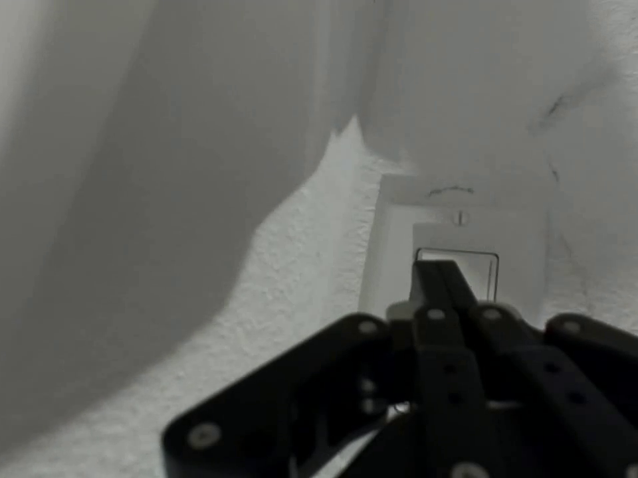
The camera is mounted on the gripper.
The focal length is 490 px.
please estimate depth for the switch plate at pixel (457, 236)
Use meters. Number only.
0.204
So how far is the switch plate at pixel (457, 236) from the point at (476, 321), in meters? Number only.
0.086
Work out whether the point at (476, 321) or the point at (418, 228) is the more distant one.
point at (418, 228)
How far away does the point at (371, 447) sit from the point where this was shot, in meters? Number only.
0.086
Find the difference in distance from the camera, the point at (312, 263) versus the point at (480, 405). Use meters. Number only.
0.121
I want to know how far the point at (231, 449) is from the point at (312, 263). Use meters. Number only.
0.126
